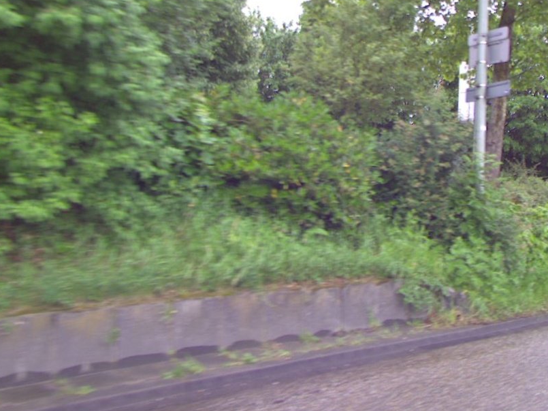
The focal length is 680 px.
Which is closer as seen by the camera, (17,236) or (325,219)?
(17,236)

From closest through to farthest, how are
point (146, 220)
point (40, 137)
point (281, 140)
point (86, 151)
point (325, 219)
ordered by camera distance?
point (40, 137), point (86, 151), point (146, 220), point (281, 140), point (325, 219)

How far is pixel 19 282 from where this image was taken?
17.5 feet

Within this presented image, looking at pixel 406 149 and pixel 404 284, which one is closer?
pixel 404 284

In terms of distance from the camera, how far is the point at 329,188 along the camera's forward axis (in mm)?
7629

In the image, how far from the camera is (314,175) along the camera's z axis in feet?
24.8

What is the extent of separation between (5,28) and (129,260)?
6.99 feet

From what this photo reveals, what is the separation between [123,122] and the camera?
6.02 m

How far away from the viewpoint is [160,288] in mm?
5864

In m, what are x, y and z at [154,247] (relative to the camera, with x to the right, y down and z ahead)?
(-1.08, 0.37, 6.17)

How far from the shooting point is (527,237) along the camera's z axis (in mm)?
9701

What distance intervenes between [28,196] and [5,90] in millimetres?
950

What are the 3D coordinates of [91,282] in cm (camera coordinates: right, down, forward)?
(-145, 59, 547)

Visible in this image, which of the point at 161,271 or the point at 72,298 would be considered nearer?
the point at 72,298

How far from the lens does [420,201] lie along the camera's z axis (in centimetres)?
895

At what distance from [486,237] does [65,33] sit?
19.9 feet

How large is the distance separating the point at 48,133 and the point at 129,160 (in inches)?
37.2

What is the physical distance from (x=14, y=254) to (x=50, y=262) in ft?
1.06

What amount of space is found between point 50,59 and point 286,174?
9.50 ft

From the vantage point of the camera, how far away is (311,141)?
8.28 meters

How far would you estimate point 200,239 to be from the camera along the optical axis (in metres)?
6.57

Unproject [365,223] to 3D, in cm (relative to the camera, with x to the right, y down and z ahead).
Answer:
(110, 21, 813)

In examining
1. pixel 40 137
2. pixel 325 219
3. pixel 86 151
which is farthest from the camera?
pixel 325 219
